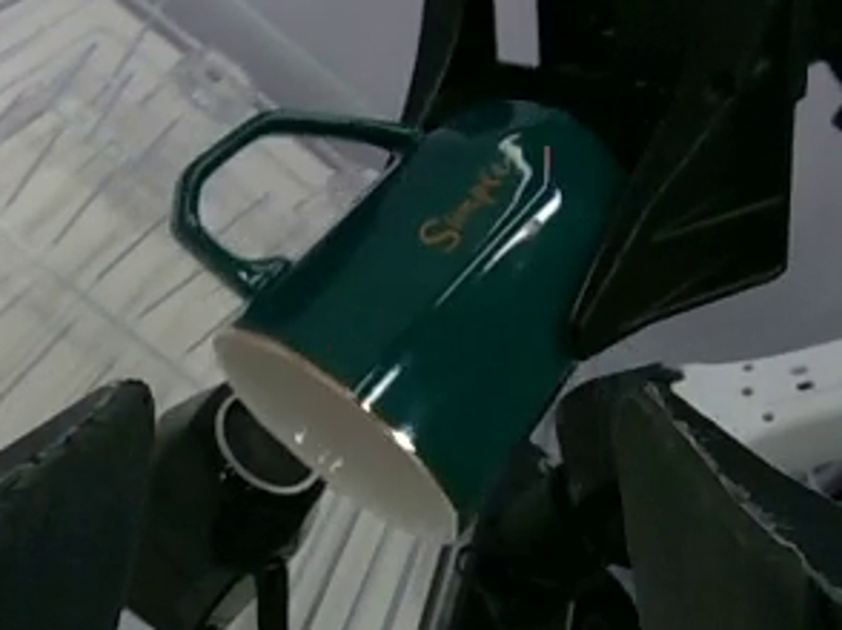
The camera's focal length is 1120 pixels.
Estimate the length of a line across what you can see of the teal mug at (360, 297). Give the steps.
Physical size: about 11.2 cm
Edge pixels: (269, 429), (499, 100)
Size in the image = sqrt((499 - 269)^2 + (429 - 100)^2) = 401 px
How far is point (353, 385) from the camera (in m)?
0.264
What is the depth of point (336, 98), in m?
0.879
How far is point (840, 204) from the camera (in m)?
0.840
